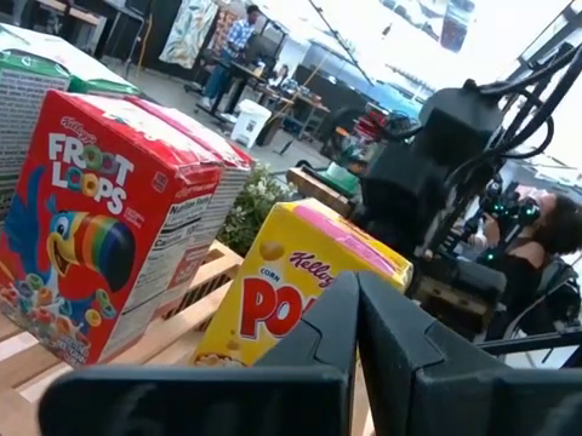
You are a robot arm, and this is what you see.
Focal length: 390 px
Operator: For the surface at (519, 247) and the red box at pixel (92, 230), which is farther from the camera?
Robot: surface at (519, 247)
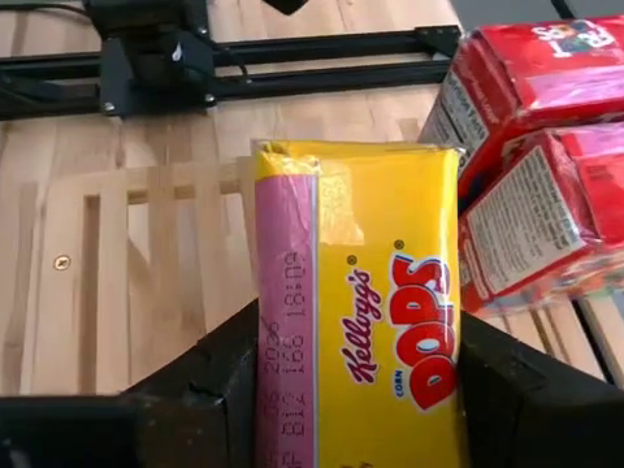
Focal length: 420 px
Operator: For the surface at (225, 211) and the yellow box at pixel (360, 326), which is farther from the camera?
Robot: surface at (225, 211)
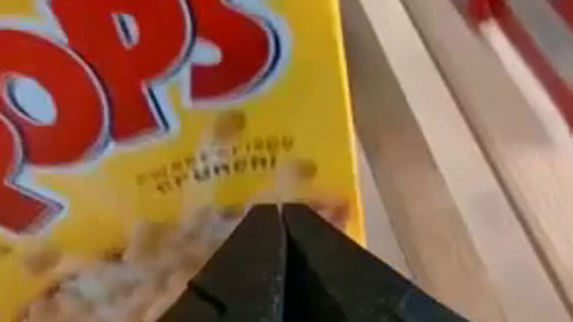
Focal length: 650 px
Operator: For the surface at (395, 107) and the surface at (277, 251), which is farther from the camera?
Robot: surface at (395, 107)
